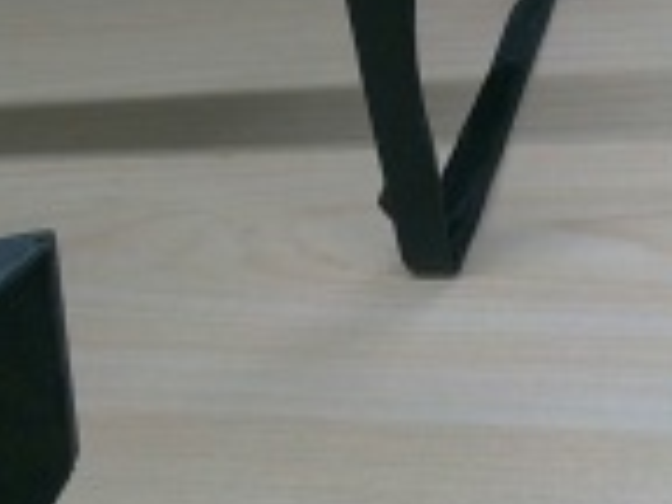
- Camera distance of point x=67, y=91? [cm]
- 38.8 centimeters
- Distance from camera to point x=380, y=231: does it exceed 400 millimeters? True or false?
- false
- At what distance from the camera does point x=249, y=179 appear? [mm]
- 297 millimeters
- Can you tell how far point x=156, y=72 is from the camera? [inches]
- 15.2 inches
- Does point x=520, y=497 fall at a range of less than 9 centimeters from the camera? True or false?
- false
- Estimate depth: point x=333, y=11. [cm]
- 40.7 centimeters
